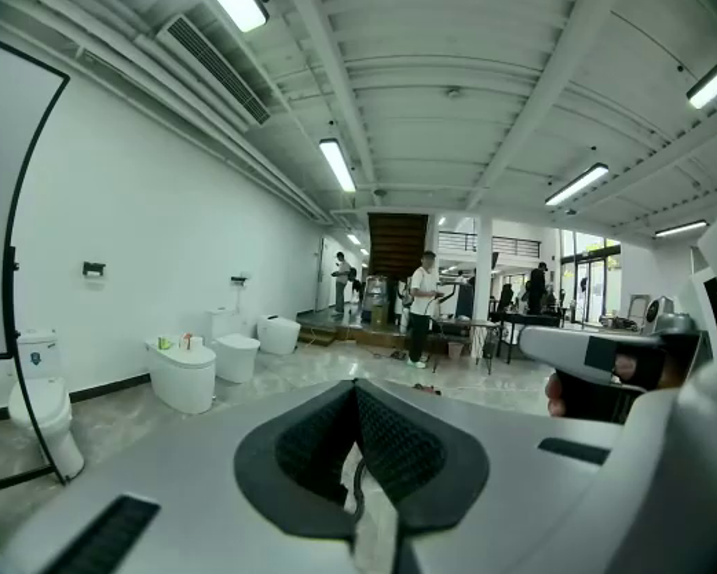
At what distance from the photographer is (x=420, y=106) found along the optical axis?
1.595 metres

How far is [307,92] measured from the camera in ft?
4.874

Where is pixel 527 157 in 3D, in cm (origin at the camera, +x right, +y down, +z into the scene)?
(220.6, -164.5, 198.0)

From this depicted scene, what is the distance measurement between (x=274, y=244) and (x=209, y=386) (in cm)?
253.7

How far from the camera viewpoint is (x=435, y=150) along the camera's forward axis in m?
2.279

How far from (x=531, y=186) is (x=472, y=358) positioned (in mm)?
3112

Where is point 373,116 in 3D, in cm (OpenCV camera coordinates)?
(16.8, -179.0, 179.8)

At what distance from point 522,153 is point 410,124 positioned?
1502mm

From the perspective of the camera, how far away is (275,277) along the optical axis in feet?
11.617

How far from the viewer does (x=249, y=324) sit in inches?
117.15

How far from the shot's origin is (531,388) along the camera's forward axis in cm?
214.5

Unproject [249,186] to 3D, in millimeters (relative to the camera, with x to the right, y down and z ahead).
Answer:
(-1543, -1420, 2560)

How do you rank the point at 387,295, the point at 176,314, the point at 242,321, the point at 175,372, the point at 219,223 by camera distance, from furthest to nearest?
the point at 387,295 > the point at 242,321 > the point at 219,223 > the point at 176,314 > the point at 175,372

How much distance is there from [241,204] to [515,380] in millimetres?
4532

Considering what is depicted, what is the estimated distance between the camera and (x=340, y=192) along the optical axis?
12.245 feet

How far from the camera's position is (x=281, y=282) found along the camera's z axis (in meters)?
3.742

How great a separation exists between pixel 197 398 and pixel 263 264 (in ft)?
7.450

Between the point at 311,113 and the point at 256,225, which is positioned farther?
the point at 256,225

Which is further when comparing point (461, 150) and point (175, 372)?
point (461, 150)

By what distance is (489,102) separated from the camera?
1.350 meters

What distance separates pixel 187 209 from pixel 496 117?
10.919ft

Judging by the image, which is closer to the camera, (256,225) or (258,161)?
(258,161)

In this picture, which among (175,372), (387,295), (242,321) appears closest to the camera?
(175,372)
